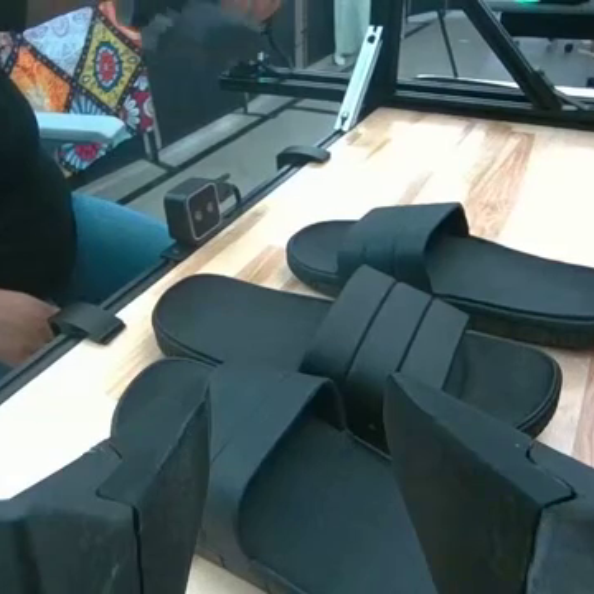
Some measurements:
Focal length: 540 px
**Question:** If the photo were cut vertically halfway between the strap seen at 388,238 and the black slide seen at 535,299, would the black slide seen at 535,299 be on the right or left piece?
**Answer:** right

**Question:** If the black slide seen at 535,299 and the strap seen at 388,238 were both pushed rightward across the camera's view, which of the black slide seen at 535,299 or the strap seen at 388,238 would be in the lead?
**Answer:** the black slide

